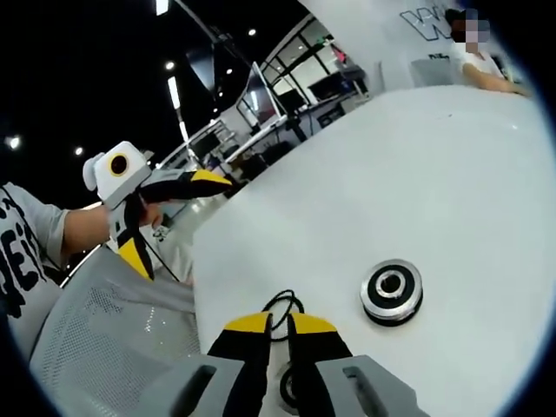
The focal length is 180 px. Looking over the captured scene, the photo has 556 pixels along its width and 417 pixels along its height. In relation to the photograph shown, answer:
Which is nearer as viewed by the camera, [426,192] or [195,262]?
[426,192]

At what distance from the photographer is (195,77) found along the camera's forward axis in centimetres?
211.8

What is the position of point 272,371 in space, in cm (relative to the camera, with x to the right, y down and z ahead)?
(-0.6, 11.3, 10.4)

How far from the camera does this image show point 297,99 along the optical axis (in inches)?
82.27

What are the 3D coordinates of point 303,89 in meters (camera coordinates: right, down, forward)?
(0.444, -2.481, 2.808)

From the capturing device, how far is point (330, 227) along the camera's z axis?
0.197 m

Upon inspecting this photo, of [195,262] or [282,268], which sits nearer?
[282,268]

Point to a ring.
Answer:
(285, 301)

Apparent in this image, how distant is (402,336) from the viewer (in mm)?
78

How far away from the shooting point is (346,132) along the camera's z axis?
440 millimetres

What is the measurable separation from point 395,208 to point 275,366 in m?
0.179

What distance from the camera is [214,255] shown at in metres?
0.305

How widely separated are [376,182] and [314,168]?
0.534 feet

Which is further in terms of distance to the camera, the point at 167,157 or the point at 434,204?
the point at 167,157

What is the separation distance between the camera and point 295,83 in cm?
281.7

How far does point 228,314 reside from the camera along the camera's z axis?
176 mm

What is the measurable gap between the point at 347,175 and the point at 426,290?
0.206 meters

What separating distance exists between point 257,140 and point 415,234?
546 mm
